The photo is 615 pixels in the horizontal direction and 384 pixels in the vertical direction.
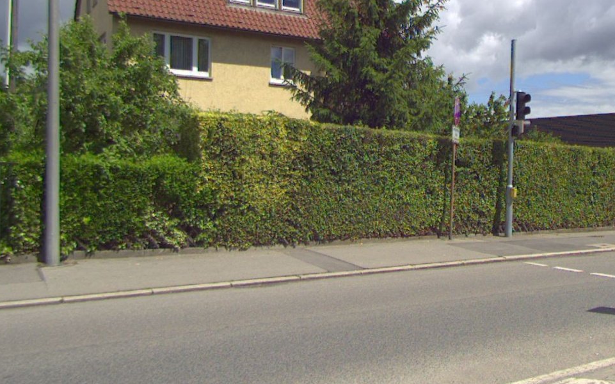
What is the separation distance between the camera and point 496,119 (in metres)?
27.1

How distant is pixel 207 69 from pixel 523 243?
15.2 metres

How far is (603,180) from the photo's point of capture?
1567 cm

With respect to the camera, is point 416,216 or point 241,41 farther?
point 241,41

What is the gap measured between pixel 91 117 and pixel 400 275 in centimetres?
519

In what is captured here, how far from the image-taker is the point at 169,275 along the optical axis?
28.2ft

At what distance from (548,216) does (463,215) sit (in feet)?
9.13

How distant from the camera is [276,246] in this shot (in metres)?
11.0

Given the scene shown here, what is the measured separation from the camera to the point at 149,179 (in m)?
10.1

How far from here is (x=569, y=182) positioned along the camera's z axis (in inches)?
589

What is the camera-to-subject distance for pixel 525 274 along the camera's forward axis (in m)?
8.88

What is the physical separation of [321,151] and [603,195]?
8528mm

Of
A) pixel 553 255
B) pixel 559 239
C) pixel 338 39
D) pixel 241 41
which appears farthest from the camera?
pixel 241 41

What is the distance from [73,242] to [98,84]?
2286mm

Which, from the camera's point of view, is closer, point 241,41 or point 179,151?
point 179,151

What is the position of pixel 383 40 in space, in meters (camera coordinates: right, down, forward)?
(2.02, -3.84, 16.39)

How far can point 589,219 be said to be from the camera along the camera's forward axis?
15.5 meters

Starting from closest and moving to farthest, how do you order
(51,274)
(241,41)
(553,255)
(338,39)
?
(51,274)
(553,255)
(338,39)
(241,41)

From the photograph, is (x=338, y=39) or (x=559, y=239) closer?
(x=559, y=239)

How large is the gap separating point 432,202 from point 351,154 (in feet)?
7.35

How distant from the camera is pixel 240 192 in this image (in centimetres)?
1080

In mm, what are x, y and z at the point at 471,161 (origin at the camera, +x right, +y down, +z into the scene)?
(3582, -642, 13364)

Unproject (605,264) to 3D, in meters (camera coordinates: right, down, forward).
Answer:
(4.82, 1.14, 9.79)
